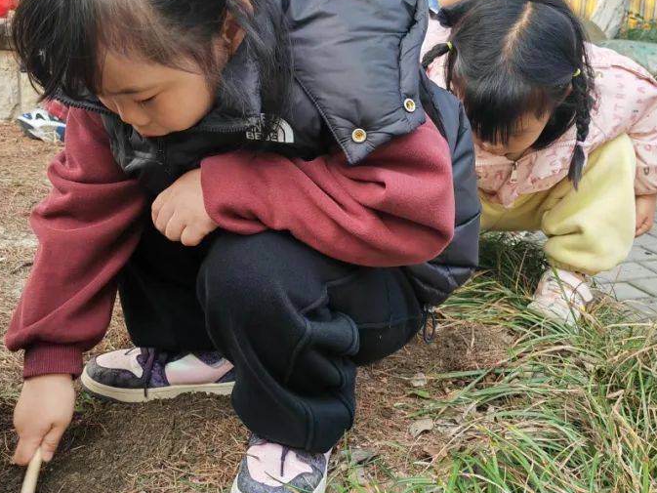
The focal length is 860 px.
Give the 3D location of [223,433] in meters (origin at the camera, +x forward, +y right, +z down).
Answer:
(1.73, -0.21, 0.38)

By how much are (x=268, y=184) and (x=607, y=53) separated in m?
1.65

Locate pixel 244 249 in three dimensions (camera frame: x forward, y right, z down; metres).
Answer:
(1.45, -0.14, 0.01)

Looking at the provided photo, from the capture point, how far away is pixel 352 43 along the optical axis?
1.31 metres

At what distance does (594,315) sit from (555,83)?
0.65 meters

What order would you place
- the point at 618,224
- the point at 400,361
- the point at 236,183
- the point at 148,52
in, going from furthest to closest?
the point at 618,224 > the point at 400,361 > the point at 236,183 > the point at 148,52

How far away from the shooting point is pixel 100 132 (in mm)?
1588

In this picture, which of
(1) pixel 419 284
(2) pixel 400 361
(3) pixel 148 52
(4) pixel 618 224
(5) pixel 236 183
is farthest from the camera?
(4) pixel 618 224

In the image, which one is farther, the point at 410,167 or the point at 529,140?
the point at 529,140

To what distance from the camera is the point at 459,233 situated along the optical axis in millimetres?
1731

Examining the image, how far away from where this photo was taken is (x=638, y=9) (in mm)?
13919

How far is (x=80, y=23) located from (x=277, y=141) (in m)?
0.37

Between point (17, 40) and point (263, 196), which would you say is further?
point (263, 196)

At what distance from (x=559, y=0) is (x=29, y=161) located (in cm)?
240

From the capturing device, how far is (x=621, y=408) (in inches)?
75.5

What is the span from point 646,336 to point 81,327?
4.57 feet

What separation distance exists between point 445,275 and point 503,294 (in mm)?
871

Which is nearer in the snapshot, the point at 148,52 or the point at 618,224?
the point at 148,52

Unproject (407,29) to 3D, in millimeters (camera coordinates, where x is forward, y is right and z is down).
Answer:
(1390, 126, -348)

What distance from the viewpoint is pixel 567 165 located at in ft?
8.05

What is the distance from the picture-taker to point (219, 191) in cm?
142

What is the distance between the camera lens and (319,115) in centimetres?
134

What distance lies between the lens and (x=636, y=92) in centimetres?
255
